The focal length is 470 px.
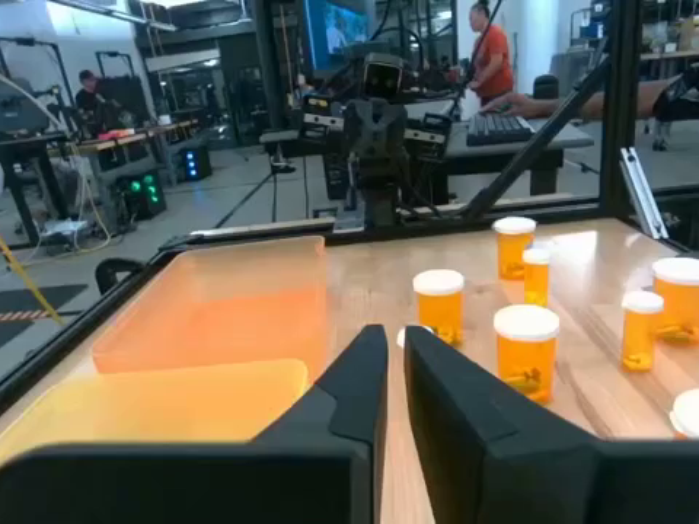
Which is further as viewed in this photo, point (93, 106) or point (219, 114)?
point (219, 114)

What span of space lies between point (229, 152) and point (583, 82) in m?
5.16

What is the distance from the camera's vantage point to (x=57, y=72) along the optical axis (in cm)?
423.5

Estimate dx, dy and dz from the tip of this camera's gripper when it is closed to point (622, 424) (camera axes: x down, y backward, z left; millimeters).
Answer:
(91, -209, -176)

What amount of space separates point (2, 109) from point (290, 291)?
4.10 m

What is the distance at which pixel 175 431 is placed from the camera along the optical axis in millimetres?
348

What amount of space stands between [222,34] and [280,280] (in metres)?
4.83

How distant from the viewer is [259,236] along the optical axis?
31.99 inches

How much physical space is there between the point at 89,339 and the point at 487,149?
878mm

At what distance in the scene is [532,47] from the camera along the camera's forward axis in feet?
13.40

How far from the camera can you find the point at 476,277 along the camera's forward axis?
0.58 metres

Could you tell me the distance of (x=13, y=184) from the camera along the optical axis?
144.73 inches

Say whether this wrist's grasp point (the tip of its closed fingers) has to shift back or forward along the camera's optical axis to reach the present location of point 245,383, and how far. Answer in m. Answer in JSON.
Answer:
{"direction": "forward", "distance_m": 0.222}

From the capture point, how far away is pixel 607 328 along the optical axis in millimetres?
436

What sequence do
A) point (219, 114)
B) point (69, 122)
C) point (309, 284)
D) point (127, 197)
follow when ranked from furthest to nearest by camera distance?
point (219, 114) > point (127, 197) > point (69, 122) > point (309, 284)

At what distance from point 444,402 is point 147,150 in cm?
539.3

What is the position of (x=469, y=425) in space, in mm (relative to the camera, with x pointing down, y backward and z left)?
(22, -63, -16)

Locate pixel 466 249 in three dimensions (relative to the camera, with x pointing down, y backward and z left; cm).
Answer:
(-1.8, -66.9, -16.6)

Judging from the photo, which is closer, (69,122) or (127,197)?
(69,122)

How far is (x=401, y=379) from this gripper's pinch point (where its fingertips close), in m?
0.30

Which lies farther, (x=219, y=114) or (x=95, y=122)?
(x=219, y=114)

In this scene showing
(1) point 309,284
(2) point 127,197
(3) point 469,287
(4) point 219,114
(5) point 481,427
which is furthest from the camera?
(4) point 219,114

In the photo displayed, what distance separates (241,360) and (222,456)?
0.45m

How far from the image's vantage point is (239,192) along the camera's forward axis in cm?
509.4

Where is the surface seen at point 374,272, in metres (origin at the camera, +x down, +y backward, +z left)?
(0.015, -0.634, -0.034)

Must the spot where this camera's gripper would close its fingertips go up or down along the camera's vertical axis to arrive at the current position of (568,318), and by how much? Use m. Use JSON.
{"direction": "down", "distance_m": 0.035}

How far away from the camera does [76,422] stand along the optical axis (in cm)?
33.5
